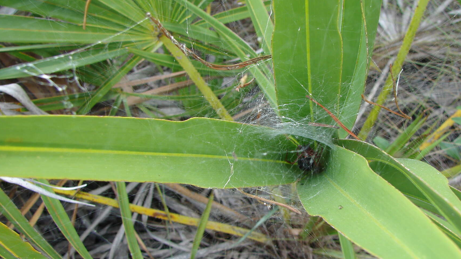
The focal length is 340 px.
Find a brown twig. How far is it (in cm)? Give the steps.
Pixel: (200, 58)
Opposite edges: (146, 16), (271, 57)
Size in the image = √((271 - 146)² + (57 - 16)²) = 132 px
Physical size ≈ 11.8 cm
Distance = focal length · physical size / size in the image = 340 · 11.8 / 132 = 30.4 cm
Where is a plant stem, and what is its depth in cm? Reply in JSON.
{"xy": [402, 49], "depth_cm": 38.4}
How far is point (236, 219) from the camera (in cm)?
49.9
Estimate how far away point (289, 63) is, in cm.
25.0
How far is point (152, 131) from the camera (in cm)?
21.4
